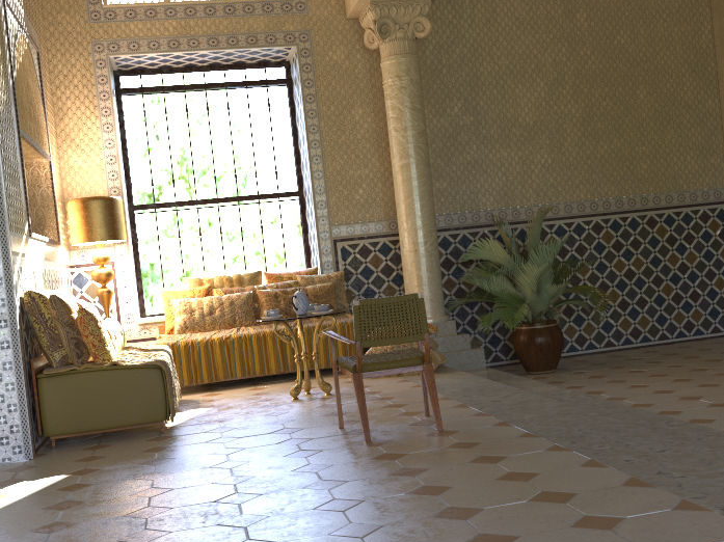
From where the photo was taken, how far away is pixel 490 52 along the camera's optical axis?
14.9 meters

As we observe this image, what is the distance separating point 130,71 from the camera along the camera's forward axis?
48.3 feet

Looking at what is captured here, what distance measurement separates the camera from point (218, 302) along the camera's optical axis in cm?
1324

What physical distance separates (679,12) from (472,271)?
19.5 feet

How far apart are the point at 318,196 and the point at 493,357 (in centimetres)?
383

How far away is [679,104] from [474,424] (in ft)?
31.4

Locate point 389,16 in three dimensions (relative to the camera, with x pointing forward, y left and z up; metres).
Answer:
(13.53, -0.40, 3.74)

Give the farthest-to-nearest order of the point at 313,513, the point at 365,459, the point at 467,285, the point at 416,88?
the point at 467,285, the point at 416,88, the point at 365,459, the point at 313,513

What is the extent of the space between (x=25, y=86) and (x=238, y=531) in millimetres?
7417

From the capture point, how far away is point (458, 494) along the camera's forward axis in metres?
5.74

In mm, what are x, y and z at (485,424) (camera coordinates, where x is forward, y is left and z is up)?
(7989, -1079, -1337)

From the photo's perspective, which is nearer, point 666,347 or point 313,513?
point 313,513

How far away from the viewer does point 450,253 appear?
48.2 feet

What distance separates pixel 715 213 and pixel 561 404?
331 inches

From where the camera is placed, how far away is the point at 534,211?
14956 mm

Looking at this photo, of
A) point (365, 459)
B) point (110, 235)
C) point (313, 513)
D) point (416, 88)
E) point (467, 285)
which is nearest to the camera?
point (313, 513)

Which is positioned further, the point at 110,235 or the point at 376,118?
the point at 376,118

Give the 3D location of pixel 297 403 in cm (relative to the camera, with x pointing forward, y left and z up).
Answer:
(1051, 73, -151)

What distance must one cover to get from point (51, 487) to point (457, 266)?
28.1 feet

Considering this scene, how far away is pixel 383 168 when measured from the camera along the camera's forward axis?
1449 centimetres

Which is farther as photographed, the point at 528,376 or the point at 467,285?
the point at 467,285

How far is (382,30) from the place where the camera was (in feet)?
44.4

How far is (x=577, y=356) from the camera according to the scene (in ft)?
49.3
